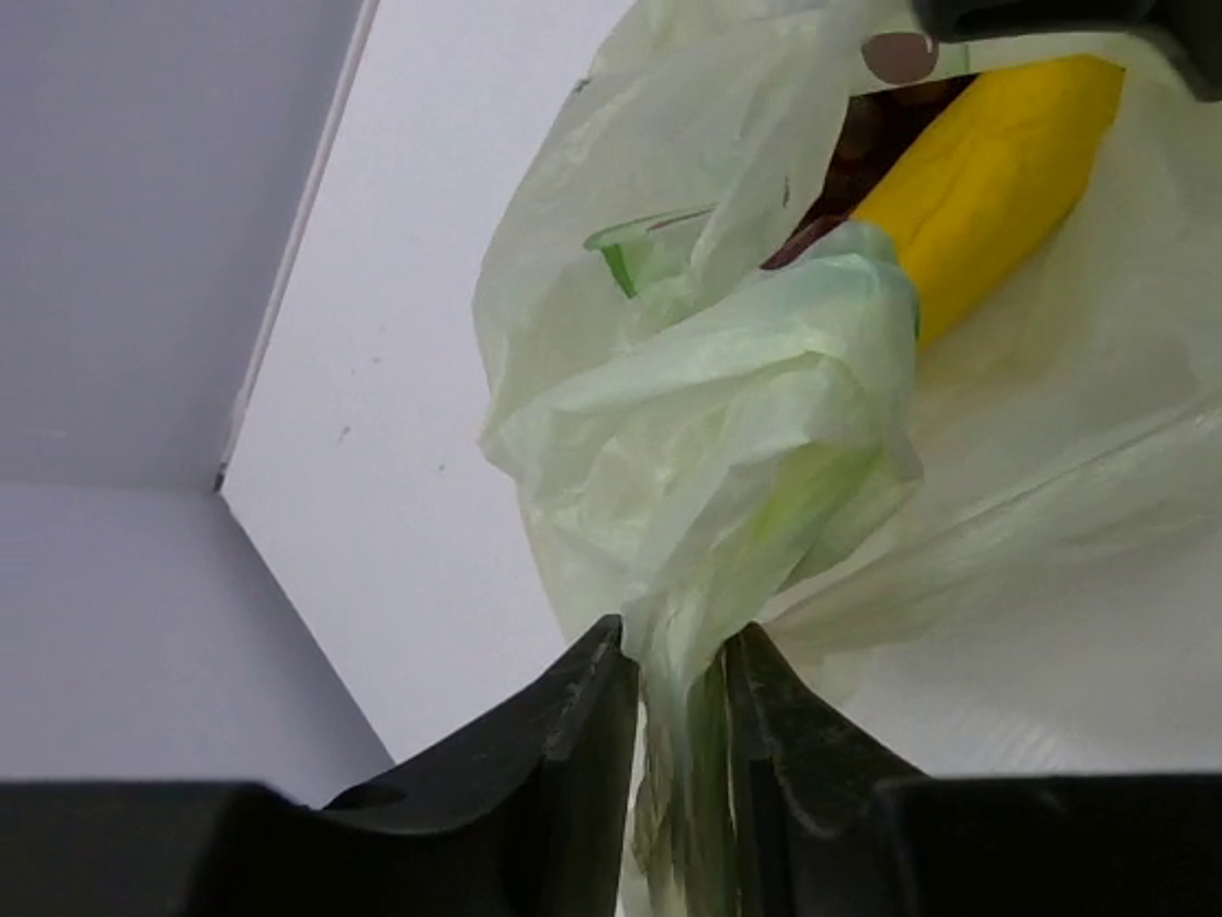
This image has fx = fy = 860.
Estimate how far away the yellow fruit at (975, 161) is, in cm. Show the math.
Actual span: about 4.3 cm
Opposite edges: (934, 120), (1049, 235)
Apparent span = sqrt((1049 - 934)^2 + (235 - 120)^2) = 163 px
Distance = focal length * actual span / apparent span = 860 * 4.3 / 163 = 22.7 cm
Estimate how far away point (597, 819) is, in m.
0.115
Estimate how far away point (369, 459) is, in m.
0.537
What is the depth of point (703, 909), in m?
0.122
